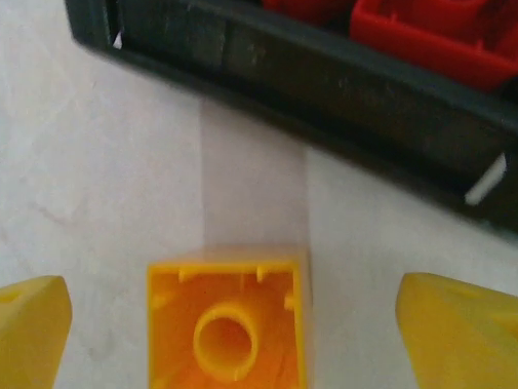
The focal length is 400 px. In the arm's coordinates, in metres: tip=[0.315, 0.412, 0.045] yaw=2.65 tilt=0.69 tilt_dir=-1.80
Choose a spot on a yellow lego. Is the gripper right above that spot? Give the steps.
Yellow lego: pixel (229, 311)
Spot straight below the gripper: (232, 296)
Gap right in the picture ≈ 0.001 m
Gap up in the picture ≈ -0.002 m
Picture right, in the arm's axes = (cos(yaw), sin(yaw)) = (cos(2.65), sin(2.65)) = (-0.882, 0.472)
Picture up, in the arm's axes = (-sin(yaw), cos(yaw)) = (-0.472, -0.882)
Move = gap right × picture right + gap up × picture up = 0.001 × (-0.882, 0.472) + (-0.002) × (-0.472, -0.882) = (0.000, 0.002) m
Target = tip + move = (0.315, 0.412) + (0.000, 0.002) = (0.315, 0.414) m
Distance to move = √(0.000² + 0.002²) = 0.002 m
Lined up (within 0.02 m)? 0.002 < 0.02, so yes
